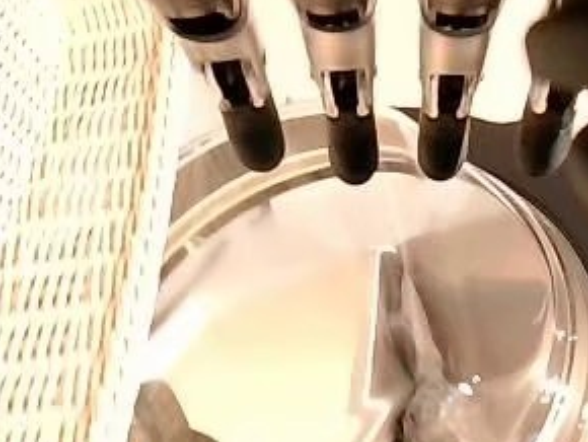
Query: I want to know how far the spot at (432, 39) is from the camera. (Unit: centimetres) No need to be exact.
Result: 15 centimetres
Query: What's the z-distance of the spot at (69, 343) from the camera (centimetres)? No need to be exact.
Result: 28 centimetres
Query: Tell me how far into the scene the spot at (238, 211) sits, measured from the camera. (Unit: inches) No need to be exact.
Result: 18 inches
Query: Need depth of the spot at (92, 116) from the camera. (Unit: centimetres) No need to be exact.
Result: 38 centimetres
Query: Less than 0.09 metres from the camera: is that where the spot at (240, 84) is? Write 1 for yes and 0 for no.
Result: 0
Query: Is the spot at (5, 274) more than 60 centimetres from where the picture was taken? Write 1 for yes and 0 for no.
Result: 0
